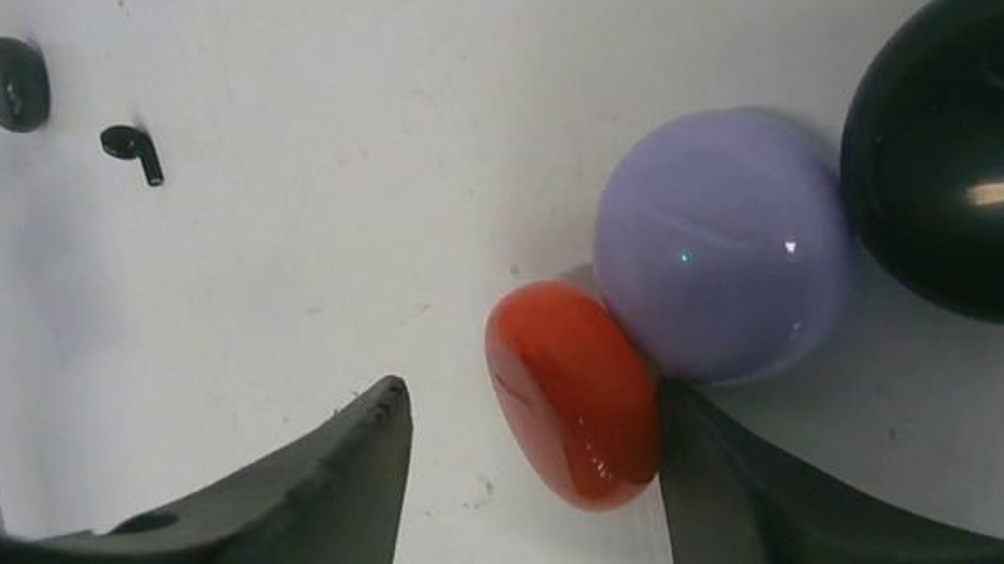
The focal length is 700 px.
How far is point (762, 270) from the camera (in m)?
0.11
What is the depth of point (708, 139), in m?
0.12
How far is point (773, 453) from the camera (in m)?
0.10
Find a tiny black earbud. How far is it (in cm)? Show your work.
Position in the image: (126, 142)
Endpoints: (108, 129), (163, 171)
Apparent size = sqrt((163 - 108)^2 + (171 - 129)^2) = 69 px
Physical size: about 2.9 cm
Distance from the camera = focal length * physical size / apparent size = 700 * 2.9 / 69 = 29.4 cm
